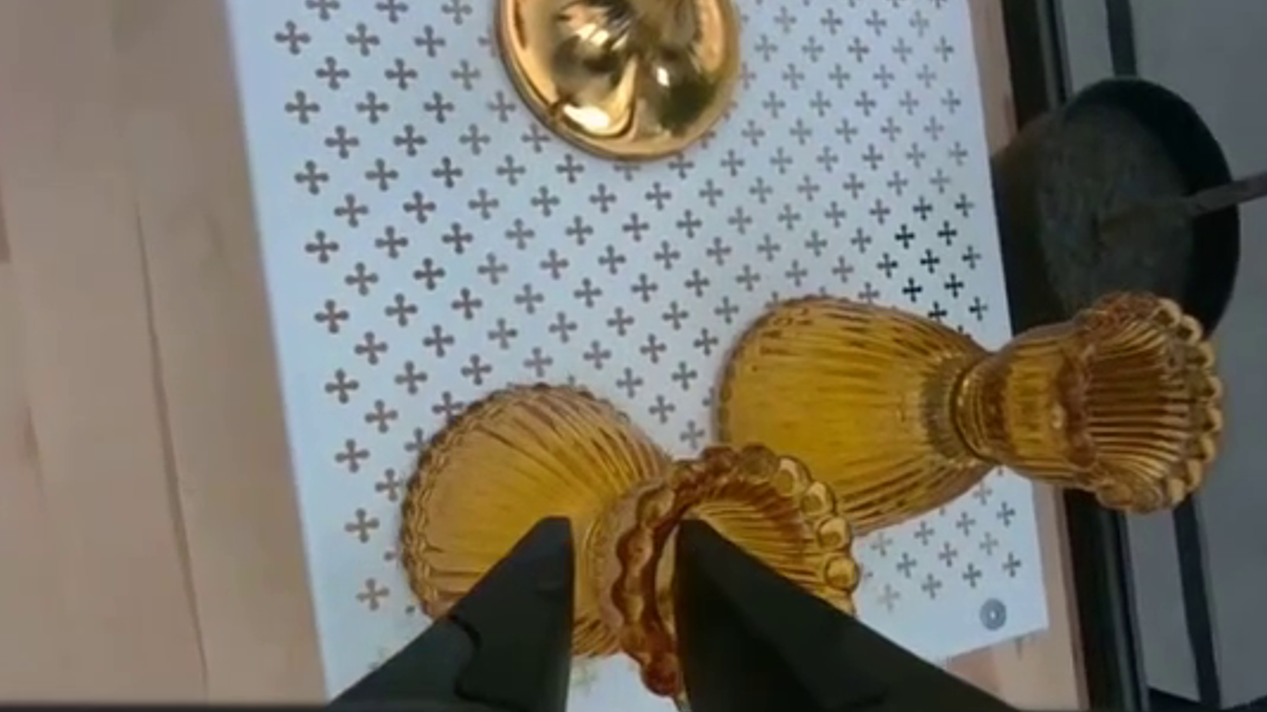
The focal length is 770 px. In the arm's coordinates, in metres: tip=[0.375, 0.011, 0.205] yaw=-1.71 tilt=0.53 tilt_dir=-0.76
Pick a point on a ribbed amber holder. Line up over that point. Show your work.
Ribbed amber holder: pixel (864, 390)
Spot straight below the gripper: (410, 495)
Error right in the picture ≈ 0.085 m
Error up in the picture ≈ 0.031 m
Picture right, in the arm's axes = (cos(yaw), sin(yaw)) = (cos(-1.71), sin(-1.71)) = (-0.139, -0.990)
Picture up, in the arm's axes = (-sin(yaw), cos(yaw)) = (0.990, -0.139)
Move = error right · picture right + error up · picture up = 0.085 · (-0.139, -0.990) + 0.031 · (0.990, -0.139) = (0.019, -0.088) m
New position = tip + move = (0.375, 0.011) + (0.019, -0.088) = (0.394, -0.077) m
Length of the move = √(0.019² + (-0.088)²) = 0.090 m
Lined up to begin with (within 0.02 m)? 0.090 ≥ 0.02, so no
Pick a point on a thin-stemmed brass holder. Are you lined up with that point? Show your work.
Thin-stemmed brass holder: pixel (622, 55)
Spot straight below the gripper: (410, 495)
Error right in the picture ≈ 0.030 m
Error up in the picture ≈ 0.113 m
Picture right, in the arm's axes = (cos(yaw), sin(yaw)) = (cos(-1.71), sin(-1.71)) = (-0.139, -0.990)
Picture up, in the arm's axes = (-sin(yaw), cos(yaw)) = (0.990, -0.139)
Move = error right · picture right + error up · picture up = 0.030 · (-0.139, -0.990) + 0.113 · (0.990, -0.139) = (0.108, -0.045) m
New position = tip + move = (0.375, 0.011) + (0.108, -0.045) = (0.483, -0.034) m
Length of the move = √(0.108² + (-0.045)²) = 0.117 m
Lined up (within 0.02 m)? 0.117 ≥ 0.02, so no
